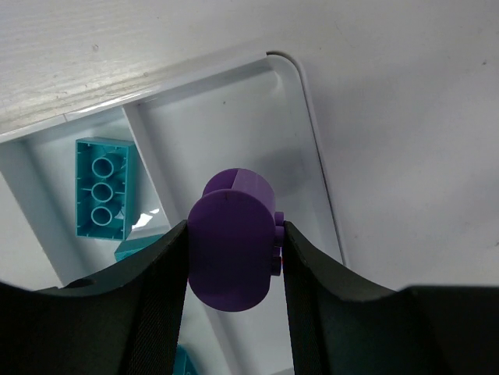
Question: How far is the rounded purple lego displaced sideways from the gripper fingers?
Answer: Left: 0.001 meters

